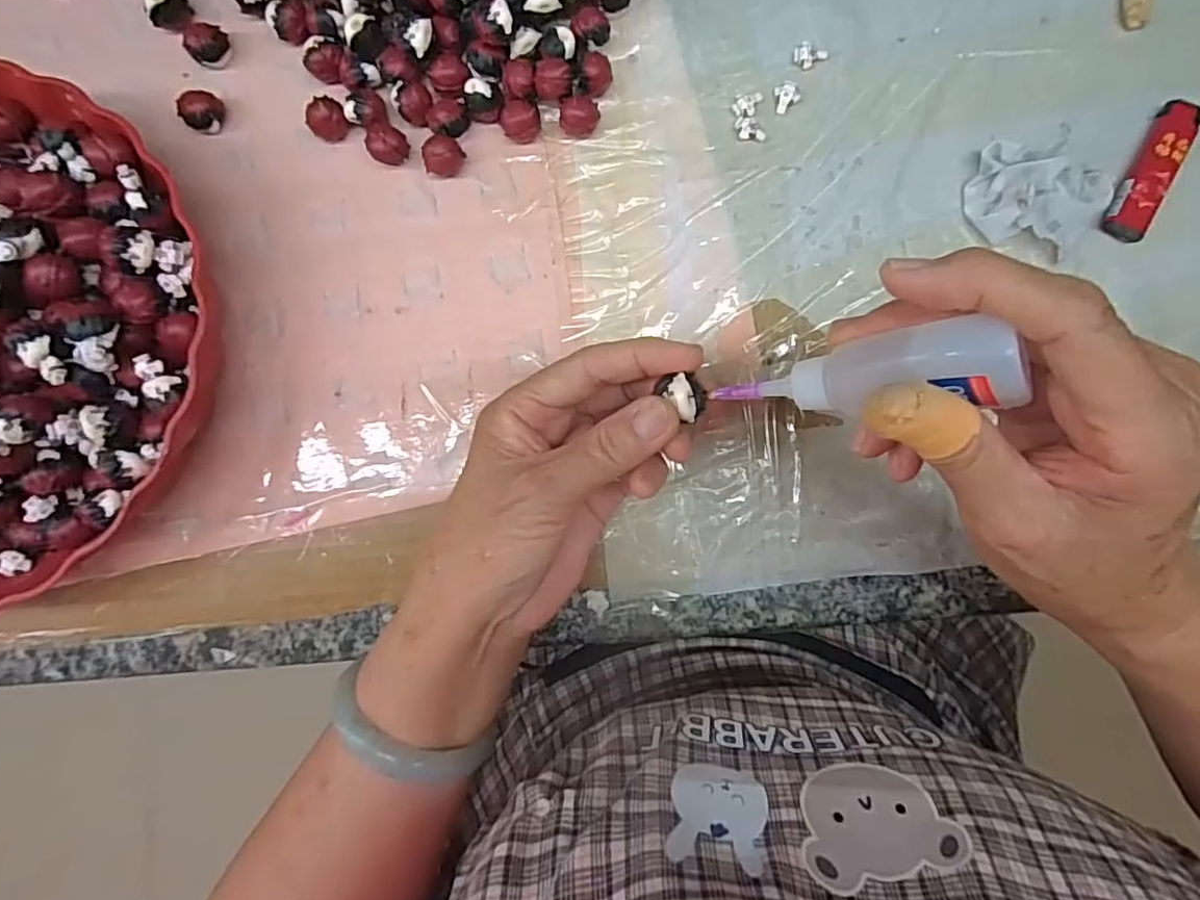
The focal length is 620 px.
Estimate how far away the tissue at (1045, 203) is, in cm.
30.2
